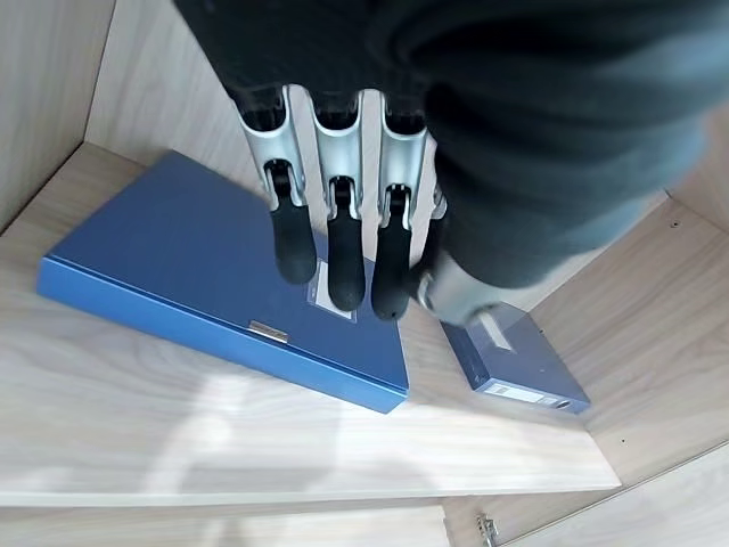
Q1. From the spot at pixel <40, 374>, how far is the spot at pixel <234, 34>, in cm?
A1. 23.6 centimetres

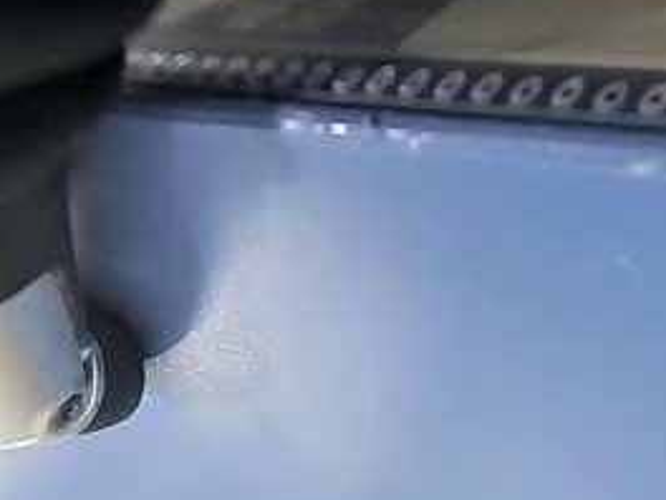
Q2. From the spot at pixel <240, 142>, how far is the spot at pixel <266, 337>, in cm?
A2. 3.2 centimetres

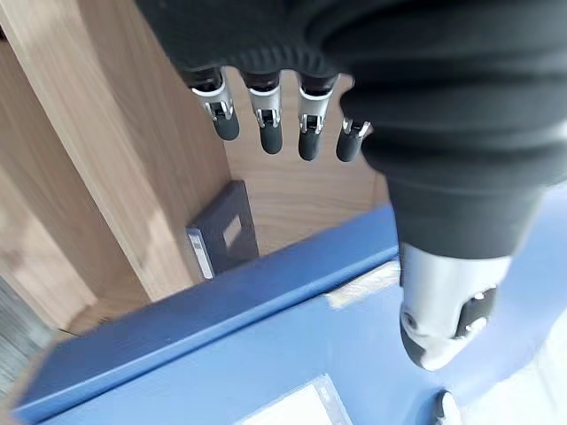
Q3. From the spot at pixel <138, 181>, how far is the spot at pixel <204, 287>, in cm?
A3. 36.4 centimetres

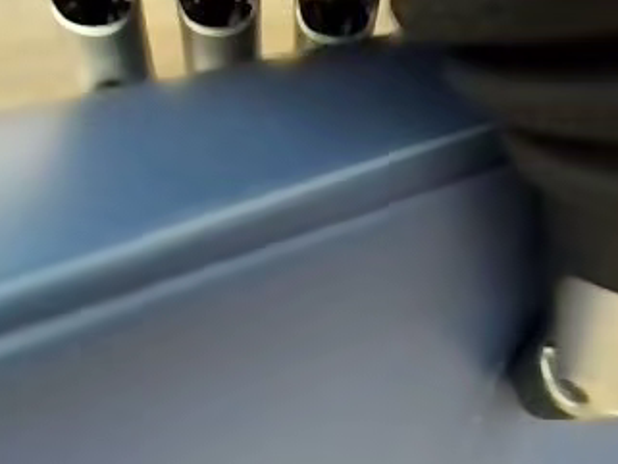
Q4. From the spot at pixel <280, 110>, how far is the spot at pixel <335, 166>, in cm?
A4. 1.2 centimetres

